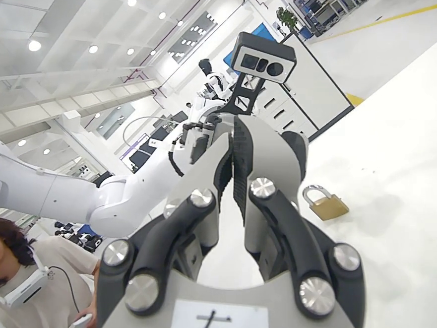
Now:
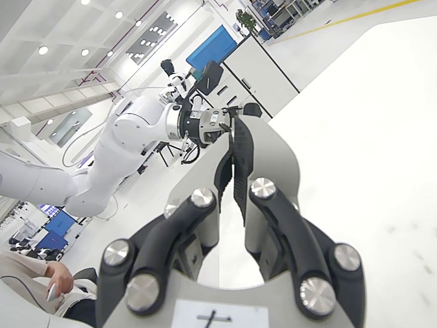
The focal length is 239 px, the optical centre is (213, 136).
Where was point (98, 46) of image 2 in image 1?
[143, 46]
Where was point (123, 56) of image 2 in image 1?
[165, 55]
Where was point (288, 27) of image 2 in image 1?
[332, 24]
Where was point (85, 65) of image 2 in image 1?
[130, 63]
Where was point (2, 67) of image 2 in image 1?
[54, 66]
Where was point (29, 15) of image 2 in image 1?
[79, 17]
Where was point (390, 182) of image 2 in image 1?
out of view
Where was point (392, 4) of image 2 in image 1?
out of view
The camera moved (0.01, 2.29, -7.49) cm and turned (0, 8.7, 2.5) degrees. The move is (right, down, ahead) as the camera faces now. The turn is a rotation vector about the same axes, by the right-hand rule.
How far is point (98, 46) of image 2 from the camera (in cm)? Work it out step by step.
Match in image 1: (143, 46)
Lens distortion: small
Without the rotation = (143, 46) rotated by (0, -8.7, -2.5) degrees = (97, 45)
Disparity in x = 97 - 98 = -1 px, too small to triangulate
Depth by eye ~ 582.3 cm
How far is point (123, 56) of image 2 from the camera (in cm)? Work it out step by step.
Match in image 1: (165, 55)
Lens distortion: small
Without the rotation = (165, 55) rotated by (0, -8.7, -2.5) degrees = (122, 54)
Disparity in y = 54 - 56 = -2 px, too small to triangulate
Depth by eye ~ 609.2 cm
